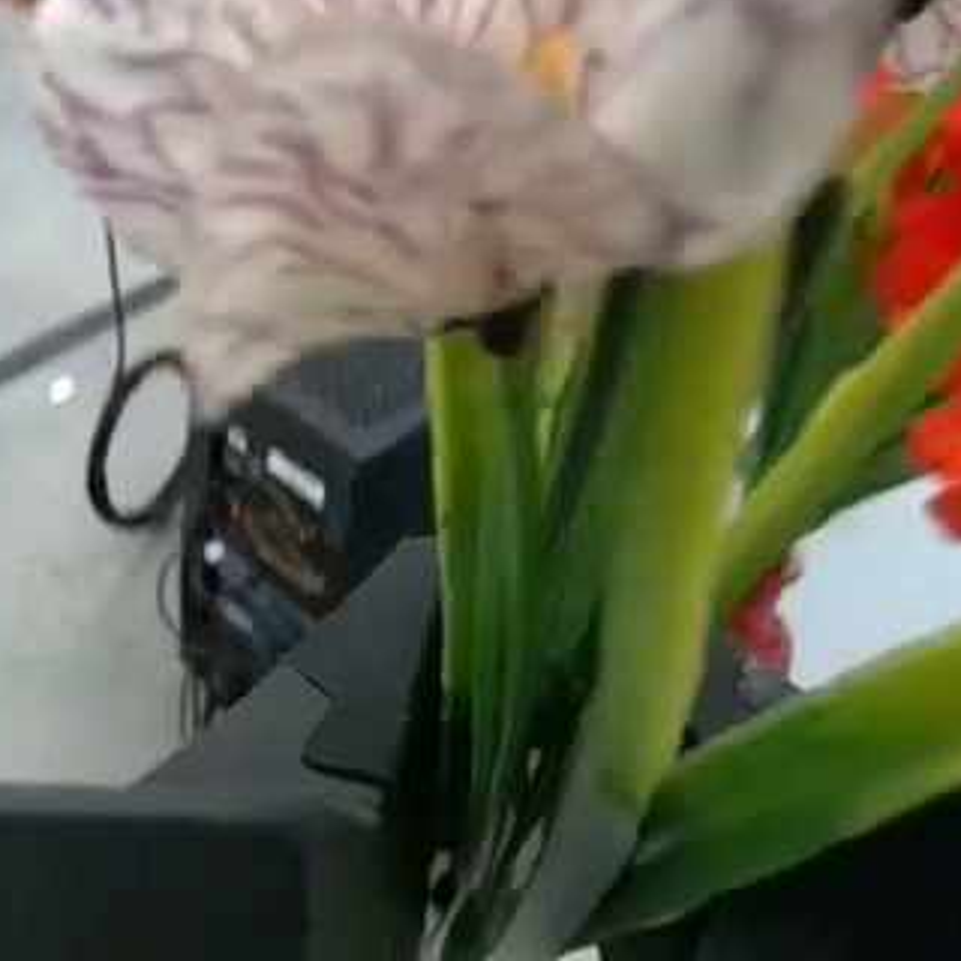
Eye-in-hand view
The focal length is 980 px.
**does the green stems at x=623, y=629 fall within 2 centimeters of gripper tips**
nope

